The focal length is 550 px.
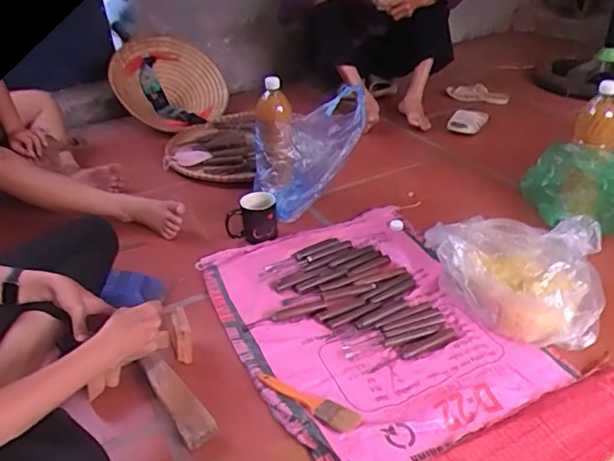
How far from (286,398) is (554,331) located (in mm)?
444

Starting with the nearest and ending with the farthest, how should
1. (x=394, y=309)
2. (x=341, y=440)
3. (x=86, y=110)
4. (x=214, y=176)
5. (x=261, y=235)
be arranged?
(x=341, y=440)
(x=394, y=309)
(x=261, y=235)
(x=214, y=176)
(x=86, y=110)

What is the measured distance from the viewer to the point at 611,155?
1.097 m

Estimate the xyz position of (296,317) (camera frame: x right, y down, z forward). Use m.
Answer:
(-0.019, 0.158, 0.995)

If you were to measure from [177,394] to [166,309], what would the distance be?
8.95 inches

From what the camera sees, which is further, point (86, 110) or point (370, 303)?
point (86, 110)

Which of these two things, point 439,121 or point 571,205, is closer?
point 571,205

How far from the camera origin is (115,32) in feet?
5.129

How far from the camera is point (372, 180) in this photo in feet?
4.644

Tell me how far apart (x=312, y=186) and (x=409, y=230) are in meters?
0.241

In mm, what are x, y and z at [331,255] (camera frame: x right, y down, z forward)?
(50, 52, 1135)

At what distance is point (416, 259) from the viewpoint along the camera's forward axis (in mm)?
1124

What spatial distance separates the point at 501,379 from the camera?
86.5cm

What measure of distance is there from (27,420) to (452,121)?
1365 millimetres

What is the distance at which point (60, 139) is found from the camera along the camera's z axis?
130.5 cm

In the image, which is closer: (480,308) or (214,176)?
(480,308)

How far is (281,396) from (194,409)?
0.135 meters

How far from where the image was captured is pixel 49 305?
0.861m

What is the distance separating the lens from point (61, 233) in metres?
1.135

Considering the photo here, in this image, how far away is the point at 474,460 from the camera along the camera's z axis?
746 mm

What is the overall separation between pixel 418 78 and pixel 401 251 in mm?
751

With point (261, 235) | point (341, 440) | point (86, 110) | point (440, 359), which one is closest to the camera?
point (341, 440)

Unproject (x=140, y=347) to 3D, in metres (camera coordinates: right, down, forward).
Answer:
(-0.239, 0.167, 0.786)
